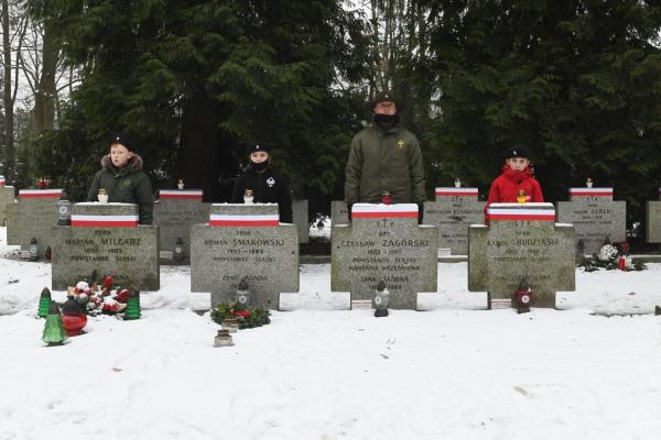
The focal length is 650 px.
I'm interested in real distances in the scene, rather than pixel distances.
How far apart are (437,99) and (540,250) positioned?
6733 mm

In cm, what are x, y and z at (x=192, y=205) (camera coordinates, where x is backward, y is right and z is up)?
(-1141, -243, 26)

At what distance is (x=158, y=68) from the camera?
33.6 ft

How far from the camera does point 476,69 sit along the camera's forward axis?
1227 cm

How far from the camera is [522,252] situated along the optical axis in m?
7.07

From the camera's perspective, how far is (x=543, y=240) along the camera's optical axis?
7062mm

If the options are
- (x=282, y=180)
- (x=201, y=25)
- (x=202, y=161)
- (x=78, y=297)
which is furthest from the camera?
(x=202, y=161)

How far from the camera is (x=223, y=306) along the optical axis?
6.39 metres

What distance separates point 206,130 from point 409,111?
7187mm

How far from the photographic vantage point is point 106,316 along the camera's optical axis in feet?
21.9

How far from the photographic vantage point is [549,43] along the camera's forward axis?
12.1 meters

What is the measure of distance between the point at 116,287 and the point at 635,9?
9886 millimetres

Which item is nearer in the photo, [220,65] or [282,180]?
[282,180]

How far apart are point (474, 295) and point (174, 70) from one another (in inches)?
229

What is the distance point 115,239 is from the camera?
7.30 m

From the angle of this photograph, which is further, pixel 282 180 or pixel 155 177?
pixel 155 177

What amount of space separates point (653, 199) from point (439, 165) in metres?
4.28

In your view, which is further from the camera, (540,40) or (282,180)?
(540,40)

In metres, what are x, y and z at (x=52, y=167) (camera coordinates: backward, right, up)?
(-12.69, -5.44, 1.02)

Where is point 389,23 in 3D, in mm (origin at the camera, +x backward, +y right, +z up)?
(-19891, 1808, 6031)

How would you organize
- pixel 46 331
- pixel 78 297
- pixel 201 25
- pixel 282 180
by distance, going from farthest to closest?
pixel 201 25
pixel 282 180
pixel 78 297
pixel 46 331

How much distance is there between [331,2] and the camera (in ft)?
39.0

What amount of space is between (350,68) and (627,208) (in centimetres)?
621
